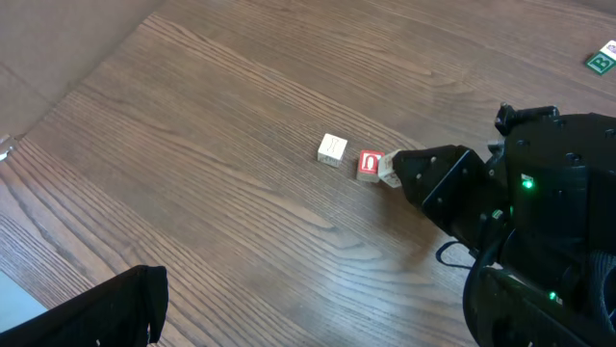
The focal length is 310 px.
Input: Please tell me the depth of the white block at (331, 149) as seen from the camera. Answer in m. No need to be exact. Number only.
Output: 0.40
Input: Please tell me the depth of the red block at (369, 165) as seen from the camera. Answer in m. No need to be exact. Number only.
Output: 0.39
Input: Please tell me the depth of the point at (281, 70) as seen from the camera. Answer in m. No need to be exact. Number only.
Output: 0.48
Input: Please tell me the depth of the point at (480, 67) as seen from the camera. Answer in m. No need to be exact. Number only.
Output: 0.47
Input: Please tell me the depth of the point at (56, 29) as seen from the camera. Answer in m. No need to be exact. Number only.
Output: 0.43
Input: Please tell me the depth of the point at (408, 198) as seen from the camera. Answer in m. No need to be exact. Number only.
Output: 0.29
